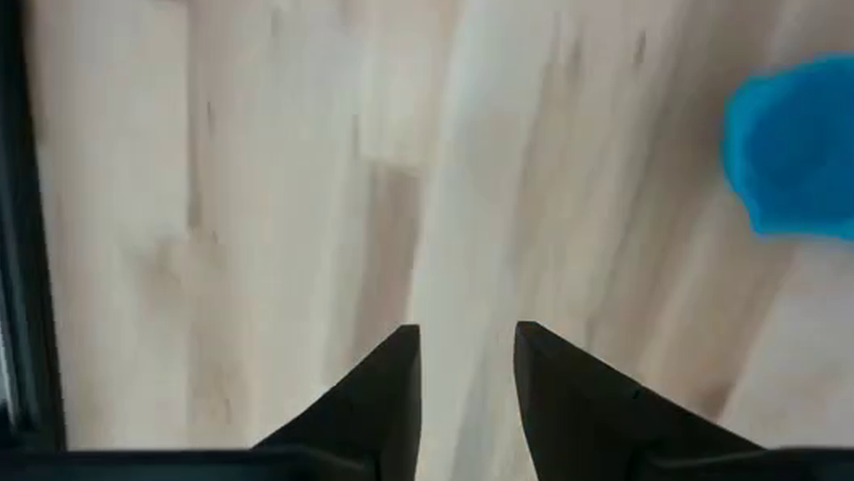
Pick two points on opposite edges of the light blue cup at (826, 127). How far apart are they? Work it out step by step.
True size ≈ 6.6 cm
Opposite edges: (826, 58), (826, 234)
Size in the image = 234 − 58 = 176 px
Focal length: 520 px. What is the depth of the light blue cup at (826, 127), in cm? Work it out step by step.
Depth = focal length × true size / size in the image = 520 × 6.6 / 176 = 19.5 cm
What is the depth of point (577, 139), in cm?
24.0
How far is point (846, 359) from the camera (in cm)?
24.8
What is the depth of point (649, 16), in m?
0.218
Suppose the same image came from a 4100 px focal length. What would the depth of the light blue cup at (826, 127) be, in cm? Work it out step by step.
Depth = focal length × true size / size in the image = 4100 × 6.6 / 176 = 153.8 cm
